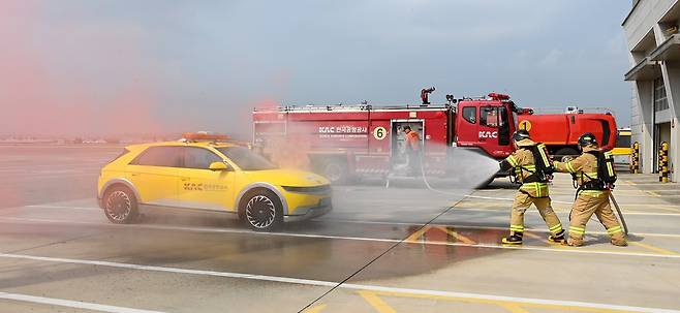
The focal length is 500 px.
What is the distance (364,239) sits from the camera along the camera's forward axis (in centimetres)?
767

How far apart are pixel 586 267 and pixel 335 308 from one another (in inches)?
133

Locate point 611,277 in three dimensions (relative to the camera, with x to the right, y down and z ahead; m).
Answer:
(3.00, 1.34, 5.55)

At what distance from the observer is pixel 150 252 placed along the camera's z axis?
6.71 metres

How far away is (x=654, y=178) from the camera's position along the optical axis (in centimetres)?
2200

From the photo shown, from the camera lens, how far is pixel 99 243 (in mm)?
7316

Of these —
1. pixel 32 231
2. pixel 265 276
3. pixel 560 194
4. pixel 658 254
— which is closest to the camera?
pixel 265 276

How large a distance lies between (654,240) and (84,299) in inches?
310

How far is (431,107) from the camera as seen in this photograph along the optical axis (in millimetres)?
16859

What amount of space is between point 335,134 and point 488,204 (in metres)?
6.99

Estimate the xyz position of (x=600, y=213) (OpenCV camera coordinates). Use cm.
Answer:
(382, 83, 734)

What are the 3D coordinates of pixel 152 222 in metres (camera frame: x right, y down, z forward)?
(-3.40, 1.20, 9.09)

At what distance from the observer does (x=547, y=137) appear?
21.3 m

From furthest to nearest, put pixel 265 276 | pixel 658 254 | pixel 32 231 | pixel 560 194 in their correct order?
pixel 560 194, pixel 32 231, pixel 658 254, pixel 265 276

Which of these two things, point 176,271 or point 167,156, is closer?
point 176,271

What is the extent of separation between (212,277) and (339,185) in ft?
39.5

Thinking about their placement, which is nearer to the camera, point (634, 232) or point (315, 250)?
point (315, 250)

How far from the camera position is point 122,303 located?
182 inches

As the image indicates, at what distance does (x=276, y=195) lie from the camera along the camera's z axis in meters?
8.05

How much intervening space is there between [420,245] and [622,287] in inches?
106

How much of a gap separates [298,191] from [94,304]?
3842 mm

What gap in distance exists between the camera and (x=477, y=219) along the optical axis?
9680mm

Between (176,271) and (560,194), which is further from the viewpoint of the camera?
(560,194)
